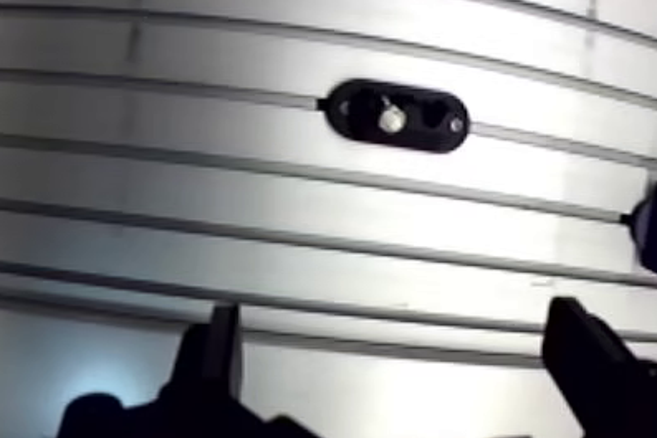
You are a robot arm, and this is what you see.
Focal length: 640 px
Q: Edge to edge, how wide is the black oval holder at pixel (439, 123)?
A: Looks like 4.6 cm.
Q: Which object has the greater depth, the slotted table at pixel (151, 192) or the bolt at pixel (389, 116)?
A: The slotted table is more distant.
Q: Okay, and how long is the black oval holder at pixel (439, 123)?
A: About 11.0 cm, I think.
Q: Guess how far the black oval holder at pixel (439, 123) is from the lens.
A: 43.9 cm from the camera.
